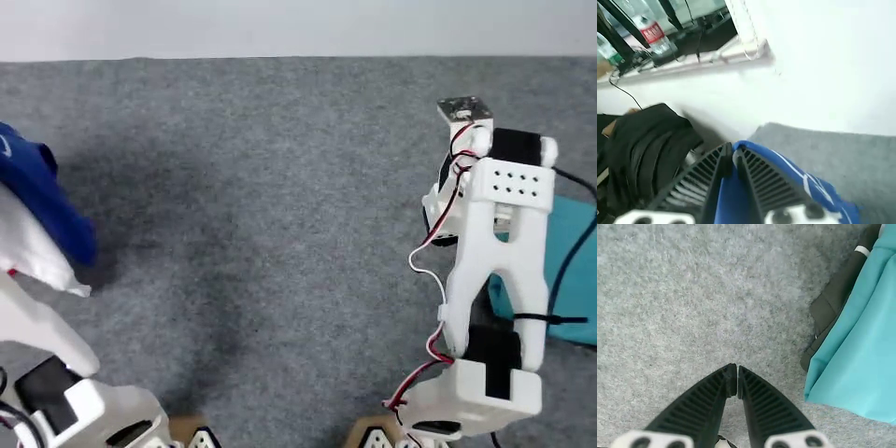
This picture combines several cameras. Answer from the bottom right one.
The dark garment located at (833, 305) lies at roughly 18.6 cm from the camera.
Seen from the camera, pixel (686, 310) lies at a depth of 21.1 cm.
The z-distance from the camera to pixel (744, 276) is 19.7 cm.
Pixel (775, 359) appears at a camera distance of 23.1 cm.
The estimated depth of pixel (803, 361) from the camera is 21.8 cm.
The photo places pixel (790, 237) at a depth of 18.3 cm.
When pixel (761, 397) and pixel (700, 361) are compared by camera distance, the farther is pixel (700, 361).
